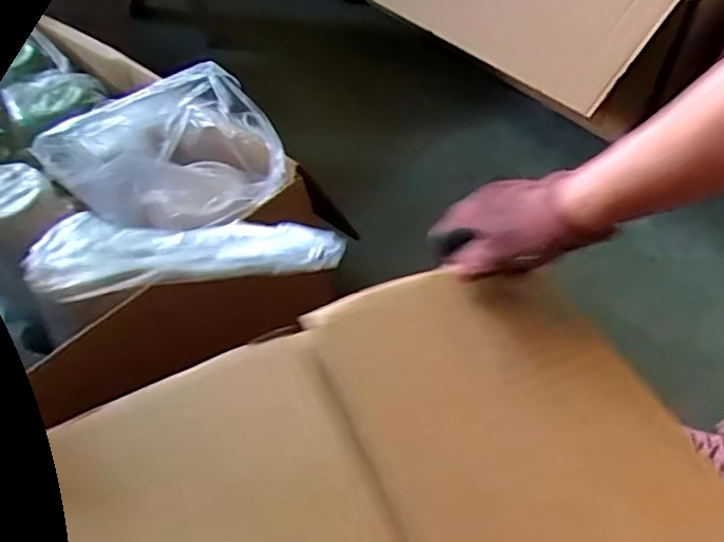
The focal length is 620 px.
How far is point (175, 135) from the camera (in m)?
0.550
